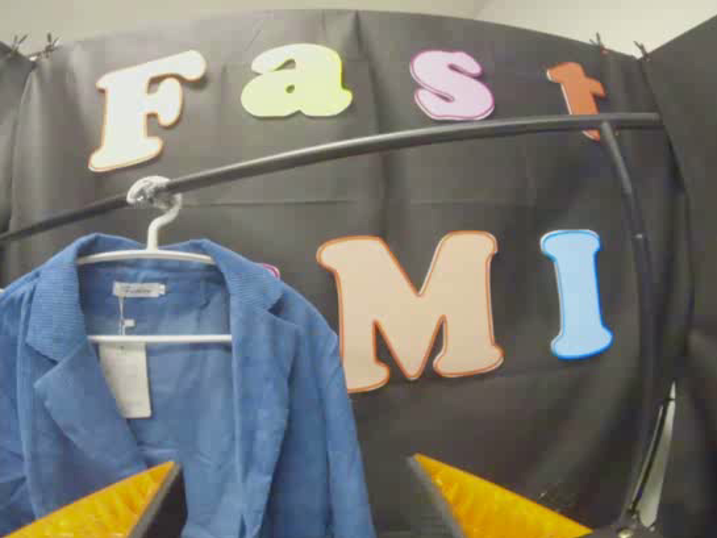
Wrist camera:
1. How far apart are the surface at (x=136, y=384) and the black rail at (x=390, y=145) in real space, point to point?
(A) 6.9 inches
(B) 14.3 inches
(B)
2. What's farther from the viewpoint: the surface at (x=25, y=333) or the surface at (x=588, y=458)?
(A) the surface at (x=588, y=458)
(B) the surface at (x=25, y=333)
(A)
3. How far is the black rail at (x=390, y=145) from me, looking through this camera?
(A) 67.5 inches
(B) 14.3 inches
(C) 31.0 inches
(B)
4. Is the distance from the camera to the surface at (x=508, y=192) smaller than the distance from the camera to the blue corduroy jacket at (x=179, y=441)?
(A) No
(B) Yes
(A)
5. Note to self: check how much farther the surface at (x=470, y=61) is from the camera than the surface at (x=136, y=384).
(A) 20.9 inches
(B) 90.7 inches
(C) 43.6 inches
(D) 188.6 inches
(A)
